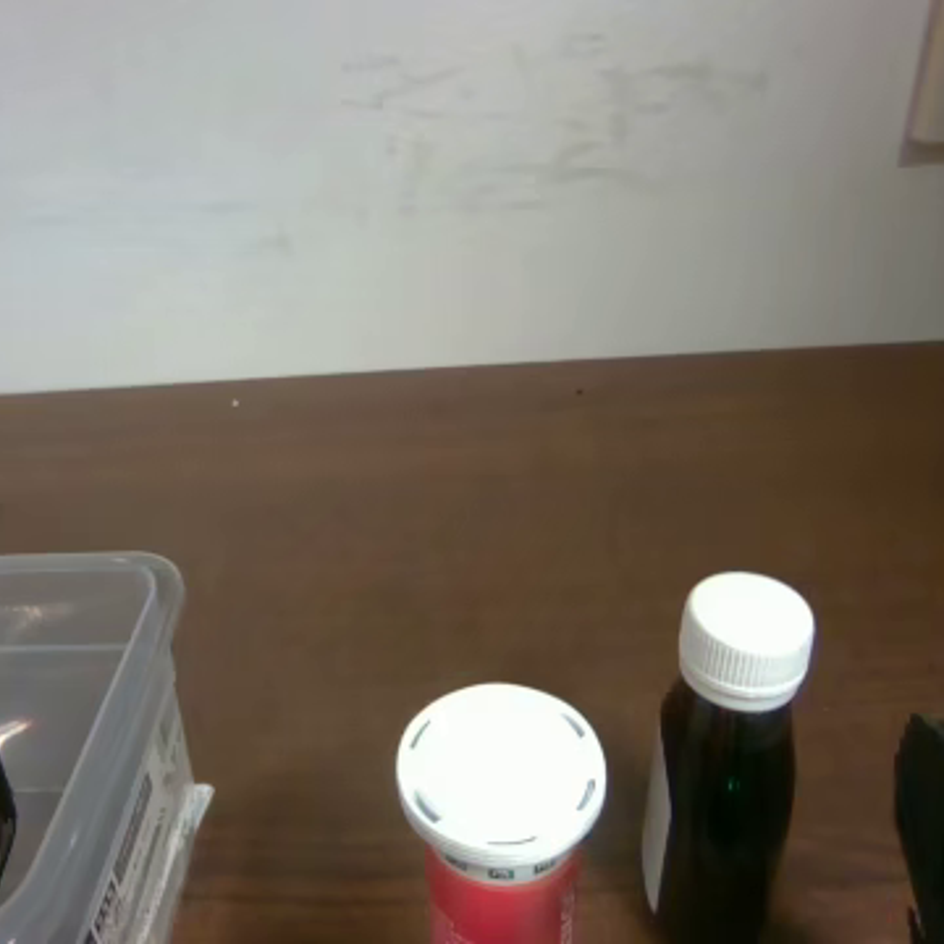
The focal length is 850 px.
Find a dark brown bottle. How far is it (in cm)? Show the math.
Pixel: (725, 759)
Endpoints: (655, 752), (793, 768)
Size in pixels = sqrt((793 - 655)**2 + (768 - 752)**2) = 139 px
Actual size ~ 3.4 cm
Distance from the camera = focal length * actual size / size in pixels = 850 * 3.4 / 139 = 20.8 cm
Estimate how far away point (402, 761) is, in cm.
13.8
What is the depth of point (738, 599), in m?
0.21
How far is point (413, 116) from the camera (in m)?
0.55
